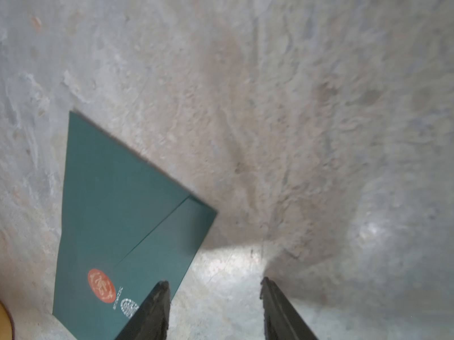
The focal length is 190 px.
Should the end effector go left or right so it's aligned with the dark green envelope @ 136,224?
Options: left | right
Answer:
left
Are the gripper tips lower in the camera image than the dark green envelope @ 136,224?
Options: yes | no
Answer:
yes
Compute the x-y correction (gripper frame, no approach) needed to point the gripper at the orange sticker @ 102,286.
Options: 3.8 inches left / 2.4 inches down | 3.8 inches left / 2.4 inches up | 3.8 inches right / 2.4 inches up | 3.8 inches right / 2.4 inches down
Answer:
3.8 inches left / 2.4 inches down
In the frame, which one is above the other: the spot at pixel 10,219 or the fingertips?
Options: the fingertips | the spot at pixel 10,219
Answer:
the spot at pixel 10,219
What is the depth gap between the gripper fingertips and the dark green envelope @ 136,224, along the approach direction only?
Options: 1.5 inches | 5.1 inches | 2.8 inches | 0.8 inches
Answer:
1.5 inches
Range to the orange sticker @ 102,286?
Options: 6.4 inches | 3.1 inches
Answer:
6.4 inches
